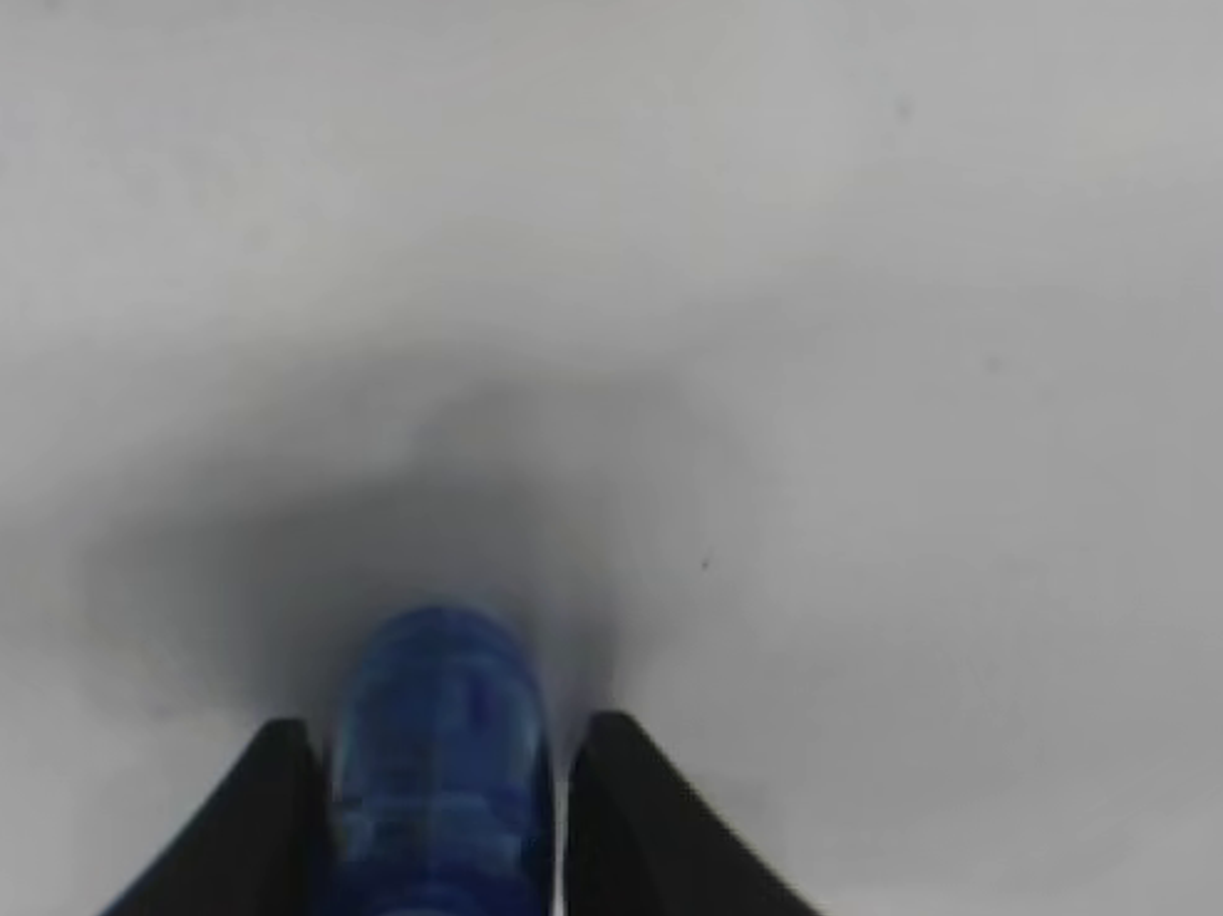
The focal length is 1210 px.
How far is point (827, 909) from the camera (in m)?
0.132
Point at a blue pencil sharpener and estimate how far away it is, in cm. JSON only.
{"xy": [430, 892], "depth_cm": 9.1}
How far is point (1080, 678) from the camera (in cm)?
11.9
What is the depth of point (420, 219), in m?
0.104
